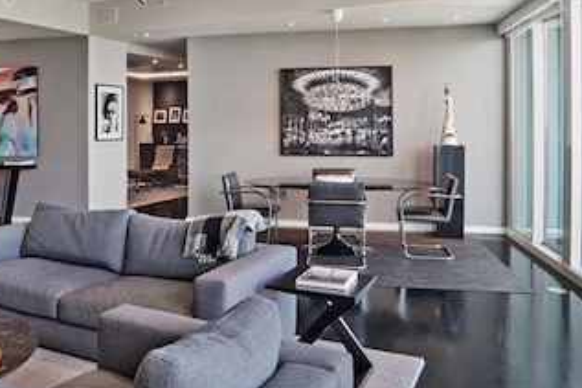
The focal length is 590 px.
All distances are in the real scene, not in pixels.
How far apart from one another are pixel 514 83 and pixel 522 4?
138 cm

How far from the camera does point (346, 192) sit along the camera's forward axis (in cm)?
618

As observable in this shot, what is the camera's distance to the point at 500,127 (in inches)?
331

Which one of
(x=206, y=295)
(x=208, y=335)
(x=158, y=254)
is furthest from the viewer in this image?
(x=158, y=254)

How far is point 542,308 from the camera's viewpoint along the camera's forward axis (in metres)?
5.20

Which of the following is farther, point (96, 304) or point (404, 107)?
point (404, 107)

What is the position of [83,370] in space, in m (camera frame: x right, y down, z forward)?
(-1.18, 1.00, 3.34)

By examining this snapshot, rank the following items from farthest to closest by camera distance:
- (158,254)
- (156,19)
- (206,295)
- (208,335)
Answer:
(156,19) → (158,254) → (206,295) → (208,335)

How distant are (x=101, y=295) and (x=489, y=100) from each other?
6416mm

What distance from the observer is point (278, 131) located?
874 cm

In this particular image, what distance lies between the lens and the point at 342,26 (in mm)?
8202

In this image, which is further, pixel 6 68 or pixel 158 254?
pixel 6 68

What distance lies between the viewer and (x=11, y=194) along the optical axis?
24.7 ft

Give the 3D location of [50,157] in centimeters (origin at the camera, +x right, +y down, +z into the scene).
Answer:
(-350, -51, 817)

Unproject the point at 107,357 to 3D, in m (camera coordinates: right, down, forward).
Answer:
(-0.75, 0.66, 2.40)

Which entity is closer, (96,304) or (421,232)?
(96,304)

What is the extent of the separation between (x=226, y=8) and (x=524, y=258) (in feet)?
14.4

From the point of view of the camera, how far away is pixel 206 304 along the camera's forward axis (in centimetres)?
319

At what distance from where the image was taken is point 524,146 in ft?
26.2

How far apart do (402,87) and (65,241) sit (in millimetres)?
5665

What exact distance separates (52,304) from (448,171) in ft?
18.8

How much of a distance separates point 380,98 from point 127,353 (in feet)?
22.1

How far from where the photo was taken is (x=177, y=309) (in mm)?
3293
